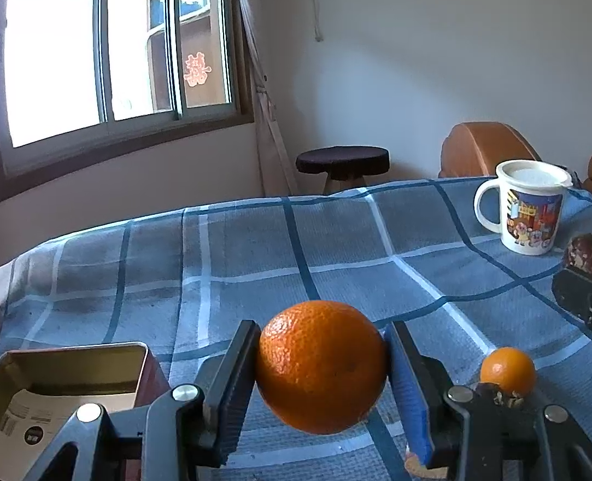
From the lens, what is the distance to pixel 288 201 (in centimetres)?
41.8

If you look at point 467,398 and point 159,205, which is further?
point 159,205

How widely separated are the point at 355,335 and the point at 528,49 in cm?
265.9

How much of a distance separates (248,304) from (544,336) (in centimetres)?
26.3

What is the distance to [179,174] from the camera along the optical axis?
1.680 meters

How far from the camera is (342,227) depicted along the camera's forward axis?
1.292 feet

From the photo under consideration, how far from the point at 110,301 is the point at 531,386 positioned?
1.268ft

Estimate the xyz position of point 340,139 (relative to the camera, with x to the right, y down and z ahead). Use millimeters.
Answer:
(340, -785, 2508)

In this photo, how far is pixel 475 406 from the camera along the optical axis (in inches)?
2.63

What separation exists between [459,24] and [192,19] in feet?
5.973

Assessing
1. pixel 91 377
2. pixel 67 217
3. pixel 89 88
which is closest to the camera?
pixel 91 377

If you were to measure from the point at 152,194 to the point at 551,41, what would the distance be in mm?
2789

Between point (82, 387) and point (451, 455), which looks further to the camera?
point (82, 387)

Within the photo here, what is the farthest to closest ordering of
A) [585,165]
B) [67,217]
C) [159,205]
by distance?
[585,165] → [159,205] → [67,217]

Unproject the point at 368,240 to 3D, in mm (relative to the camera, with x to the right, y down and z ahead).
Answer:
(84, 0, 386)

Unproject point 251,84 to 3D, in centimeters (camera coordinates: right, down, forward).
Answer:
(-34.0, -112.9, 225.5)

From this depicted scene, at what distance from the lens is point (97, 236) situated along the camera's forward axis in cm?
38.4

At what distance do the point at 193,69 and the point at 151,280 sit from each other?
1.957 metres

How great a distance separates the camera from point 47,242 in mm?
390

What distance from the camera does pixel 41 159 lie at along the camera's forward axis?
0.960 m

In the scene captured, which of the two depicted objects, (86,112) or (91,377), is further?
(86,112)

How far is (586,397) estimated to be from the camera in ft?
0.467

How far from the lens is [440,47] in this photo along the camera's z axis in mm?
1943
